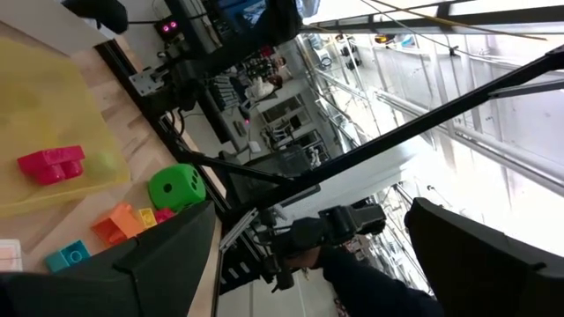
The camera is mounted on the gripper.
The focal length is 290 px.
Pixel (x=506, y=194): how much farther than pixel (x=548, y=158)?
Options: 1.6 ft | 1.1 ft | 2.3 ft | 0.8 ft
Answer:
2.3 ft
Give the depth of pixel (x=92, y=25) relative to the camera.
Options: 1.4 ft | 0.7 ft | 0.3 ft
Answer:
1.4 ft
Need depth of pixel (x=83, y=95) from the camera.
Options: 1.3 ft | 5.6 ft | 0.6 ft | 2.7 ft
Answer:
1.3 ft
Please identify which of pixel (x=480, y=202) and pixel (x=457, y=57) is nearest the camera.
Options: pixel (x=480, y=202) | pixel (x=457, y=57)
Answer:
pixel (x=457, y=57)
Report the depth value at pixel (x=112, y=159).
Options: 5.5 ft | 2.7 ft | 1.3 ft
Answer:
1.3 ft
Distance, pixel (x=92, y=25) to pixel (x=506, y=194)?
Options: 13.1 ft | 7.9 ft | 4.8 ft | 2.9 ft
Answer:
13.1 ft
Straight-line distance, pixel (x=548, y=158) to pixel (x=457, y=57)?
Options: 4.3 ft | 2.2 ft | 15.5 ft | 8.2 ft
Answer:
4.3 ft
